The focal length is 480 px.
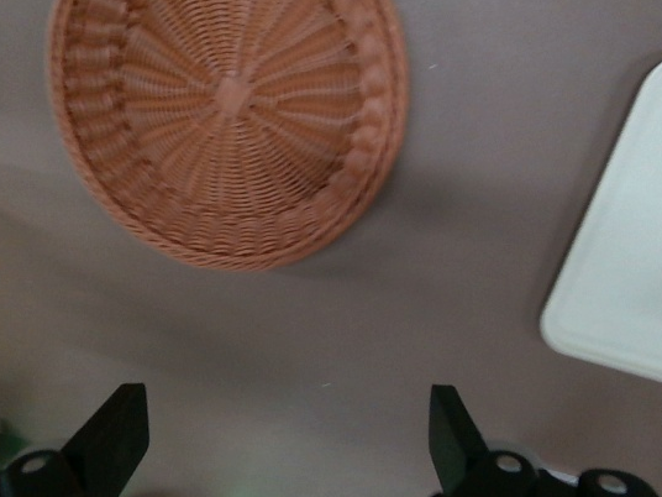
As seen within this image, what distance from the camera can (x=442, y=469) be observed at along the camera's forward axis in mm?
131

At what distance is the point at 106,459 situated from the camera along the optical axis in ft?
0.400

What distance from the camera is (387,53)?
0.341 meters

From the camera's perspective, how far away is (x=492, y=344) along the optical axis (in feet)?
1.517

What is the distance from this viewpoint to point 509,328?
0.454 metres

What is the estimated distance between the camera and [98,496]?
117mm

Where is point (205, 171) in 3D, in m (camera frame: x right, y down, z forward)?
(-0.115, -0.071, 0.436)

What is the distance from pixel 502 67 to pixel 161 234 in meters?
0.320

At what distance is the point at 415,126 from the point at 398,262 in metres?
0.125

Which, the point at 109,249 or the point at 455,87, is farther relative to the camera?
the point at 109,249

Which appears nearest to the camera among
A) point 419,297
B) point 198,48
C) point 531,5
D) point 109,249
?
point 531,5

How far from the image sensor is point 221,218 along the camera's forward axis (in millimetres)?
447

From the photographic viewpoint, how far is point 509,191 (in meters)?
0.411

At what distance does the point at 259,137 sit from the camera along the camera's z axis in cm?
41.7

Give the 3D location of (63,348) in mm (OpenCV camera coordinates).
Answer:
(-311, 115, 555)

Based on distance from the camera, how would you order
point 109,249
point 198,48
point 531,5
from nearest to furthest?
point 531,5
point 198,48
point 109,249

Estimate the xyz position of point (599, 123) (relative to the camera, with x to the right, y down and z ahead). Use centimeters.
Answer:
(21.6, -10.1, 38.1)

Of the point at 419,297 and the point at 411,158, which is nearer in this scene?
the point at 411,158

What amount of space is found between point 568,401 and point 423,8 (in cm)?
38.6

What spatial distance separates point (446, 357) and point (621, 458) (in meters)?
0.201

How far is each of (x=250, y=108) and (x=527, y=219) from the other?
26.0 cm

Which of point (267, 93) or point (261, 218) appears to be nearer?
point (267, 93)

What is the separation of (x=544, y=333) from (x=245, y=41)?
1.212 feet
